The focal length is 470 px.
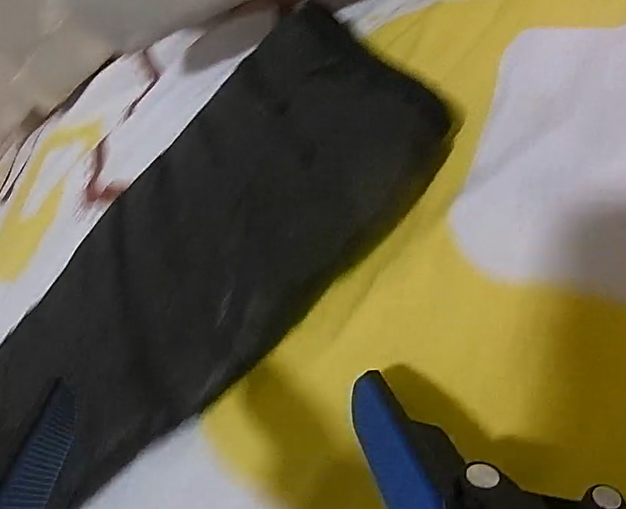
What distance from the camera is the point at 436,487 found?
0.07m

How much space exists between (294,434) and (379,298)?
4.8cm

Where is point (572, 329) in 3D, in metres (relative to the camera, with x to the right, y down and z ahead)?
(0.067, 0.018, 0.105)

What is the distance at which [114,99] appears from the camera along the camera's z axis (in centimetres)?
40.2

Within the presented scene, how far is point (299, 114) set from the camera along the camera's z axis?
189 mm

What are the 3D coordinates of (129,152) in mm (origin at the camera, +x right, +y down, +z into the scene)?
(-126, -72, 305)

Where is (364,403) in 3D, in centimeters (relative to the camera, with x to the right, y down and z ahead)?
(1.3, 3.4, 10.5)

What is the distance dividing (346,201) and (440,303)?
4.6cm

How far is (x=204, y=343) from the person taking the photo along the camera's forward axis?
16.1 cm

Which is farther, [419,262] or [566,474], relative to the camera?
[419,262]

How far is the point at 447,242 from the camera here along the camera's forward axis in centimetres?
14.0

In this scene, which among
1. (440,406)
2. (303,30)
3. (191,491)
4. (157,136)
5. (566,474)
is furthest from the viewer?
(157,136)

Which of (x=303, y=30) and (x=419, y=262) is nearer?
(x=419, y=262)

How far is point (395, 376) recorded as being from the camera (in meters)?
0.13

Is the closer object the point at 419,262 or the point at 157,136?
the point at 419,262

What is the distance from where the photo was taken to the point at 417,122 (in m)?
0.15

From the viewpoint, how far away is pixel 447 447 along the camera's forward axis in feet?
0.28

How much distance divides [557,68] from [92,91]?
492mm

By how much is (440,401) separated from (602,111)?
0.10m

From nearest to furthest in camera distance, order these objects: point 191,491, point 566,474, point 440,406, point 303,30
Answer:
1. point 566,474
2. point 440,406
3. point 191,491
4. point 303,30

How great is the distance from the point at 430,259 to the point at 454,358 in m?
0.03

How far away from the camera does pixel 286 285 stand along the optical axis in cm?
15.3
